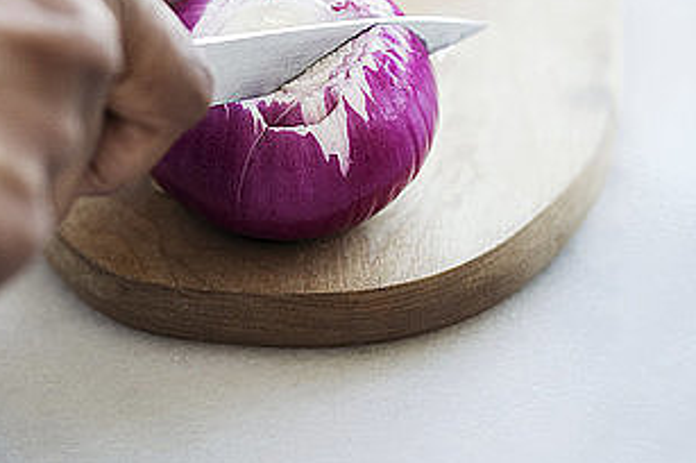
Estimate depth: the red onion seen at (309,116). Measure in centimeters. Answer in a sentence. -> It's roughly 64.2 cm from the lens.
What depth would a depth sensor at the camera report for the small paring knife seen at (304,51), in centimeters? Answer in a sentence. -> I'd say 64.4 cm.
